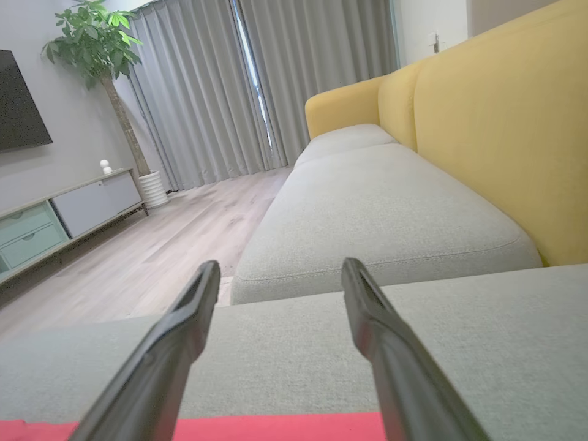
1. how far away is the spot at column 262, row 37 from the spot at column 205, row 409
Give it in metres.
approximately 3.649m
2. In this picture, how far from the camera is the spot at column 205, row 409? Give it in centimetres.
approximately 25.0cm
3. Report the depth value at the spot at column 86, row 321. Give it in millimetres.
approximately 1225mm
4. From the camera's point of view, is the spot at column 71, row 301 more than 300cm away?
no
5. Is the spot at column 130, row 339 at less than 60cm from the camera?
yes
